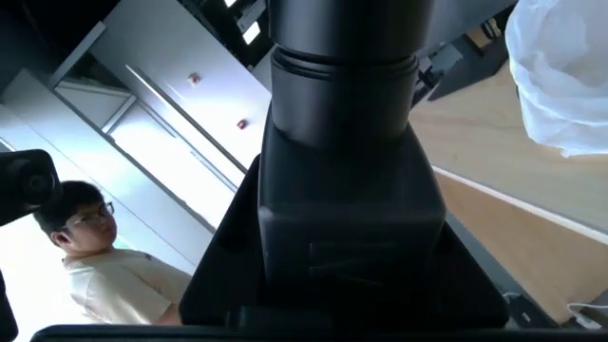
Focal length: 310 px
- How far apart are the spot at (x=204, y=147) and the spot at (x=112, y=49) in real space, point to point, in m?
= 1.02
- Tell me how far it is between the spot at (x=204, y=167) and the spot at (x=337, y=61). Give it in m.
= 2.61
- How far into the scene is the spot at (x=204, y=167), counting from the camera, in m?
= 2.55
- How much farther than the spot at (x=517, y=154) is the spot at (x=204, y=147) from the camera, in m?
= 2.09
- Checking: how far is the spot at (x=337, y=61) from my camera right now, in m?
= 0.06
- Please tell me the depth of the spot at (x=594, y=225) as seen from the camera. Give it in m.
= 0.28
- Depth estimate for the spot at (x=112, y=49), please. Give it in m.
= 2.39
